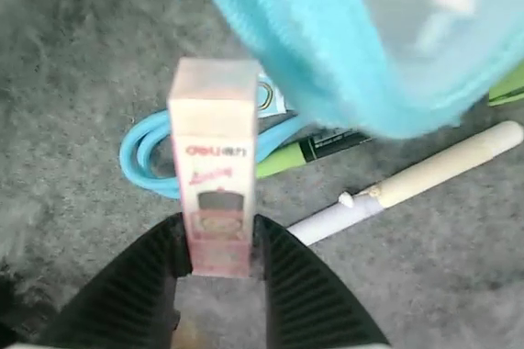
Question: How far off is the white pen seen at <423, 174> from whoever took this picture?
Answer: around 18.4cm

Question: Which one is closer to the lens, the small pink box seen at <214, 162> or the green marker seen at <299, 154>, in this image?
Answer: the small pink box

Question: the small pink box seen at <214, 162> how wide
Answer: around 2.0cm

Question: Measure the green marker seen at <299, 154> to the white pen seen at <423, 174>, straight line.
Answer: around 5.6cm

